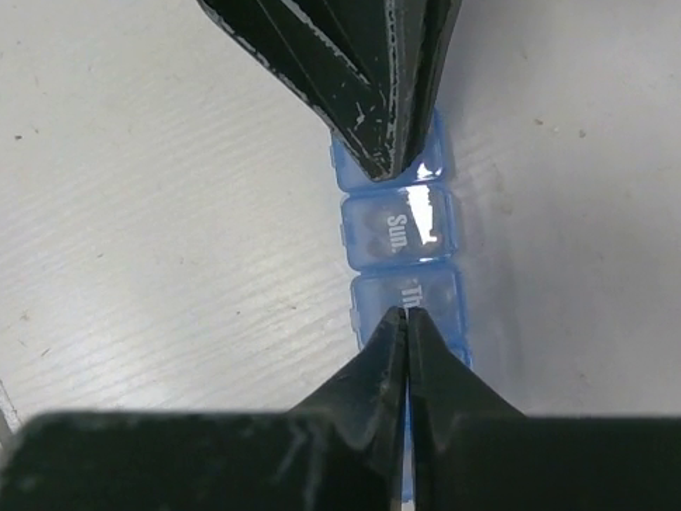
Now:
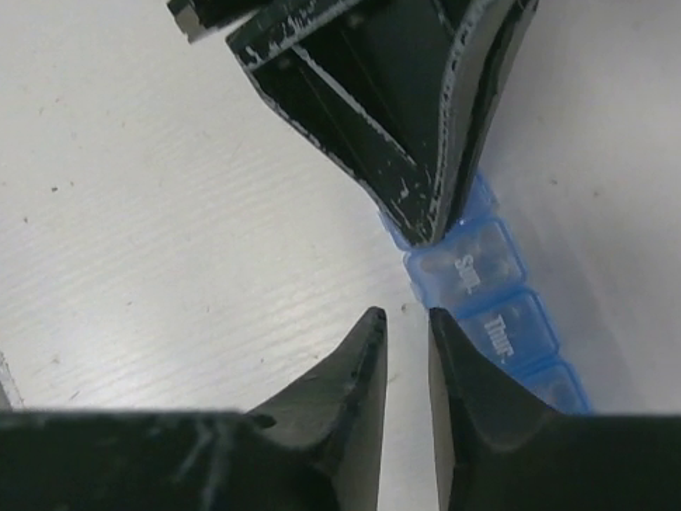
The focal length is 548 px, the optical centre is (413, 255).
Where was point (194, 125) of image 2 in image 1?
[164, 68]
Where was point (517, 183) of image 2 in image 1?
[500, 124]
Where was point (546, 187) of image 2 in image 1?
[531, 128]
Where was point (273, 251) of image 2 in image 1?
[248, 199]
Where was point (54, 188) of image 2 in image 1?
[17, 136]
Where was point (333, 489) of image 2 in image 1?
on the gripper
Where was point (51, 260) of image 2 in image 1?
[17, 212]
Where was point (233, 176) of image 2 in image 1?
[206, 121]
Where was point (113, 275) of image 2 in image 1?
[82, 227]
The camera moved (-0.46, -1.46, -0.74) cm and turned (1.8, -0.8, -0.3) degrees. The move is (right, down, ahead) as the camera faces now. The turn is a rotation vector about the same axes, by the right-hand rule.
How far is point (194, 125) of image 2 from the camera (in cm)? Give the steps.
Same point in image 1: (164, 68)
Lens distortion: small
With the camera's turn undone = (164, 68) rotated by (-1.8, 0.8, 0.3) degrees = (177, 87)
Disparity in y = 87 − 125 = -38 px
Pixels from centre = 87 − 255 = -168 px
Depth = (focal length × move down − pixels from centre × move ahead) / disparity = (548 × (-1.46) − (-168) × (-0.74)) / (-38) = (-800.08 − 124.32) / (-38) = -924.4 / (-38) = 24.3 cm
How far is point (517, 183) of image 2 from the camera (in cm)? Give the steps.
Same point in image 1: (500, 124)
Lens distortion: small
With the camera's turn undone = (500, 124) rotated by (-1.8, 0.8, 0.3) degrees = (508, 142)
Disparity in y = 142 − 183 = -41 px
Pixels from centre = 142 − 255 = -113 px
Depth = (focal length × move down − pixels from centre × move ahead) / disparity = (548 × (-1.46) − (-113) × (-0.74)) / (-41) = (-800.08 − 83.62) / (-41) = -883.7 / (-41) = 21.6 cm
